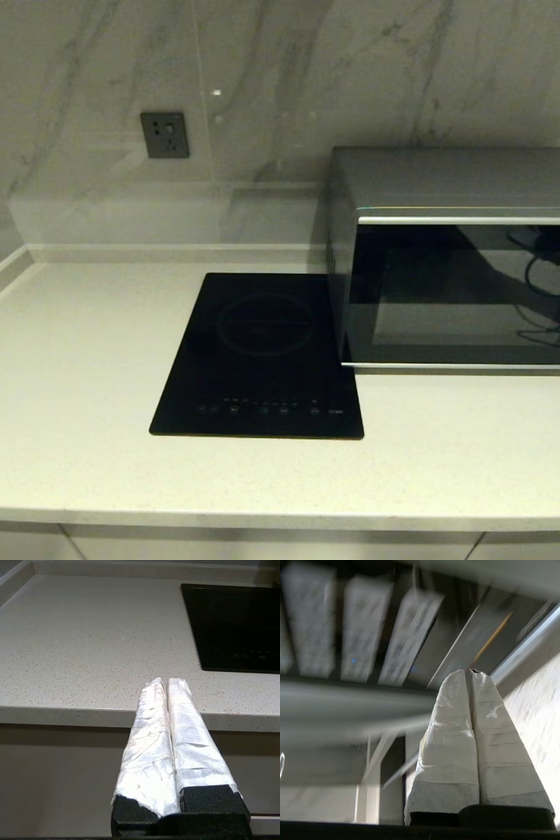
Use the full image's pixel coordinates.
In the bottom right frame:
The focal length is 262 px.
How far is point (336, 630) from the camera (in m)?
0.114
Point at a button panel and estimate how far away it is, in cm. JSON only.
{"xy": [363, 627], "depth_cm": 11.4}
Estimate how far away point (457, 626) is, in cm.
11.8
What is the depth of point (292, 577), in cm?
9.0
